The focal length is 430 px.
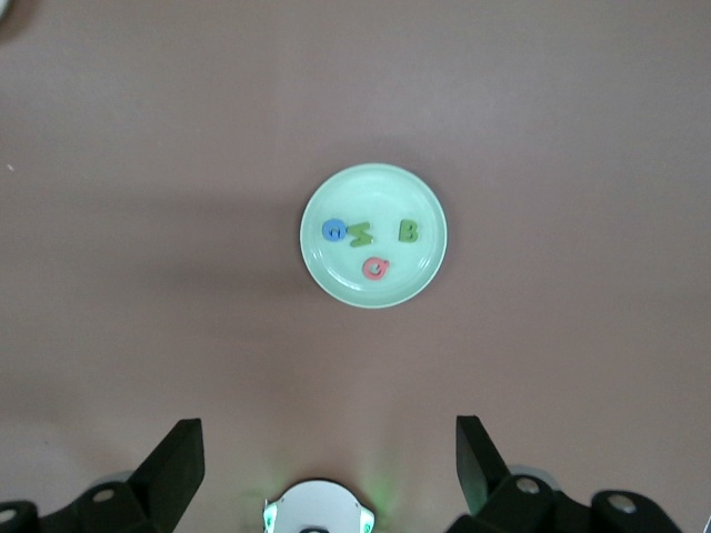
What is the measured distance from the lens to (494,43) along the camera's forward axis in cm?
53.5

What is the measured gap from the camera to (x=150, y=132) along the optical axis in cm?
57.2

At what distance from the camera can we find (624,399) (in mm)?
670

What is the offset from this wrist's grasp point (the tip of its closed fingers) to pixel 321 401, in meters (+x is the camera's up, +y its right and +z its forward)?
(-0.151, -0.047, 0.515)

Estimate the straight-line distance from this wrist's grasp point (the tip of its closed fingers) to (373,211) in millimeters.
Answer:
452

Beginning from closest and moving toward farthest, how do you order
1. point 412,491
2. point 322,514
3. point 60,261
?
point 60,261 < point 322,514 < point 412,491

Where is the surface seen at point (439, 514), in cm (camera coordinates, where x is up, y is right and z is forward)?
(-42.6, 14.1, 73.7)

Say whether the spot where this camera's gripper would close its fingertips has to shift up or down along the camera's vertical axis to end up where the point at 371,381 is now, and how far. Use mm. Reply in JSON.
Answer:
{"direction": "down", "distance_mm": 116}

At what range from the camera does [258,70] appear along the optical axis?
54.9 cm

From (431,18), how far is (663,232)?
17.00 inches

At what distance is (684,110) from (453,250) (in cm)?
34.5

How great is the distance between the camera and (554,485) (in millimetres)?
719

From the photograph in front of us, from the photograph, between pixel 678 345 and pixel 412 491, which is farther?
pixel 412 491

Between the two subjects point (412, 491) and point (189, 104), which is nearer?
point (189, 104)

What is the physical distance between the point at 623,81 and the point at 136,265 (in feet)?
2.325

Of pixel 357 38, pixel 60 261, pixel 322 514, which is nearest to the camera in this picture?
pixel 357 38

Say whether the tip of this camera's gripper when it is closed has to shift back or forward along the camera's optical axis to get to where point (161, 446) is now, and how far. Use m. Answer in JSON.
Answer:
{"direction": "back", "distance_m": 0.038}

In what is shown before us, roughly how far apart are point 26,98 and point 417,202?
21.11 inches

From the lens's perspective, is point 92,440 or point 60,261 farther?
point 92,440

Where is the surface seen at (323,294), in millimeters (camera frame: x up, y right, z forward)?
(-39, -50, 630)

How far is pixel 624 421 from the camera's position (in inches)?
26.81

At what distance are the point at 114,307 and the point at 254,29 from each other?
0.442m

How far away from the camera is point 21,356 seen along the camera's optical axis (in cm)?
66.7

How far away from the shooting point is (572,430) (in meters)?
0.687

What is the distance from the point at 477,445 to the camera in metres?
0.124

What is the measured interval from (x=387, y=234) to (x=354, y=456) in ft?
1.233

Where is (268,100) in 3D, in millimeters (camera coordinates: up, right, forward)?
(219, -117, 558)
